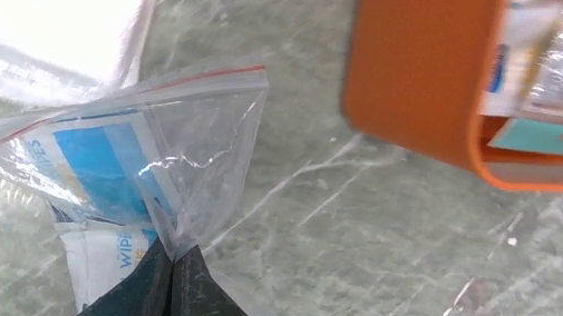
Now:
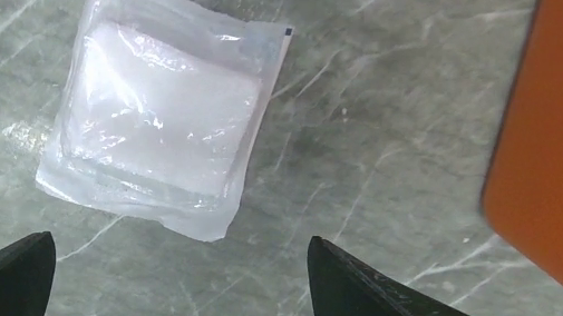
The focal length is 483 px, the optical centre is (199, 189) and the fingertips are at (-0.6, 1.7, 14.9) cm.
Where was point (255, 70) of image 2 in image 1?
out of view
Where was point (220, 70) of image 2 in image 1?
out of view
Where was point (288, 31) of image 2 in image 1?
out of view
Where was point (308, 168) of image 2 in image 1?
[195, 67]
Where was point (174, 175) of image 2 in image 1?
[74, 61]
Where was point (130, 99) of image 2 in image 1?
out of view
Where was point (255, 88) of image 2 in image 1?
out of view
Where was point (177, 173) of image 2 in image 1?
[77, 59]
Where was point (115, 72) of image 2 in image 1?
out of view
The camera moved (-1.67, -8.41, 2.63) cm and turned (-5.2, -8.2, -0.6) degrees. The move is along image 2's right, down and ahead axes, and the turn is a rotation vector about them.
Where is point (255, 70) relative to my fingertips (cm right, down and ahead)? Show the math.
In image 1: out of view, so can't triangulate
Depth ≈ 21.0 cm
Right of the camera = (x - centre x) * depth / focal length = (255 - 199) * 21.0 / 483 = 2.4 cm
Down from the camera = (y - centre y) * depth / focal length = (70 - 189) * 21.0 / 483 = -5.2 cm
From the fingertips = (right, down, depth) - fingertips = (2.4, -5.2, 21.0) - (-0.6, 1.7, 14.9) = (3.0, -6.9, 6.1) cm
Would the fingertips close on that exact spot? no
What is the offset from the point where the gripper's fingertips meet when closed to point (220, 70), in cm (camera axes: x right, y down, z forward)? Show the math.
In image 1: out of view, so can't triangulate
Depth ≈ 20.6 cm
Right of the camera = (x - centre x) * depth / focal length = (220 - 199) * 20.6 / 483 = 0.9 cm
Down from the camera = (y - centre y) * depth / focal length = (70 - 189) * 20.6 / 483 = -5.1 cm
From the fingertips = (right, down, depth) - fingertips = (0.9, -5.1, 20.6) - (-0.6, 1.7, 14.9) = (1.5, -6.8, 5.7) cm
Would the fingertips close on that exact spot? no
